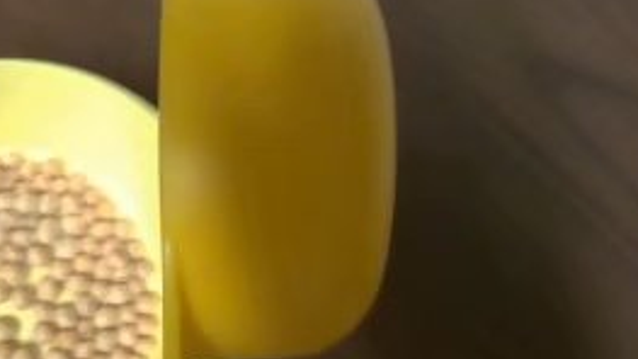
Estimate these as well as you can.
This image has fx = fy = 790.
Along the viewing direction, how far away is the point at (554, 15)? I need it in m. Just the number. 0.403
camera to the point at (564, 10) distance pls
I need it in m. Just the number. 0.407
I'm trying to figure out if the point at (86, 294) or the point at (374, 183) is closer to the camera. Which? point at (374, 183)
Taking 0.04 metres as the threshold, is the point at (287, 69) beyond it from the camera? yep
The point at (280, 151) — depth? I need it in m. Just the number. 0.099
